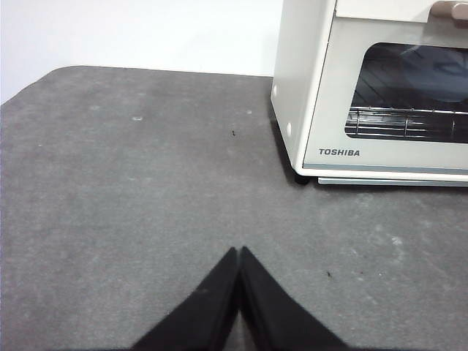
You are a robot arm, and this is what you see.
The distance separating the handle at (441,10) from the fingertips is 9.6 in.
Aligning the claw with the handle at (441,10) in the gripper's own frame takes 5.8 in right and 3.9 in up.
